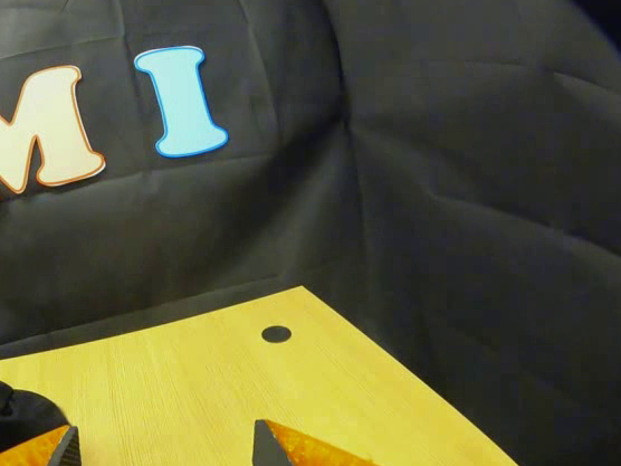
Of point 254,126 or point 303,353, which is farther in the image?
point 254,126

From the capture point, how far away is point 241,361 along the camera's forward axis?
546 mm

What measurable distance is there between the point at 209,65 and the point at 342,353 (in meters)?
0.74

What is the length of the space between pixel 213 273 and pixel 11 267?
18.37 inches

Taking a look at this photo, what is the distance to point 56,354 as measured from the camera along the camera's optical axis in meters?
0.51

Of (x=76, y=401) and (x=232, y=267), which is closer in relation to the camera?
(x=76, y=401)

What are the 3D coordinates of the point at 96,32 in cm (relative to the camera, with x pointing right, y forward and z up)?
(-39.5, 62.6, 54.7)

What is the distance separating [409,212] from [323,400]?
60.9cm

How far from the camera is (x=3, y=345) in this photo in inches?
22.07

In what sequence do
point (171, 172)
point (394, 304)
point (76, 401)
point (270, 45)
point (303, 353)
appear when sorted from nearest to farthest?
1. point (76, 401)
2. point (303, 353)
3. point (171, 172)
4. point (270, 45)
5. point (394, 304)

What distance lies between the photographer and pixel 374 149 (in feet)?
3.19

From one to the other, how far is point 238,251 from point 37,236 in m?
0.47

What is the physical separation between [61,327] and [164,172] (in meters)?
0.46

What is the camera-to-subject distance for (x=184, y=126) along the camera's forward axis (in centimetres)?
75.3

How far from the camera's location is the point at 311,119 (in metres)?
0.94

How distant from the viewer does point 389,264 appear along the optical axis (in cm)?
101.1

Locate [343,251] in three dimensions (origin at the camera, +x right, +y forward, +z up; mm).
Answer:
(95, 1048, -55)

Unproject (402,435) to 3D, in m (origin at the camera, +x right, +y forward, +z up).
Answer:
(0.149, 0.407, -0.273)

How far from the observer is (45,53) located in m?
0.57

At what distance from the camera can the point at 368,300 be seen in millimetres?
1094

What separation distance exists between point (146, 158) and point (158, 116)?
0.11 metres

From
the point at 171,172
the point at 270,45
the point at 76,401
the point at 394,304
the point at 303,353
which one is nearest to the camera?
the point at 76,401

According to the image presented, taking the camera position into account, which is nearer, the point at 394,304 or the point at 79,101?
the point at 79,101
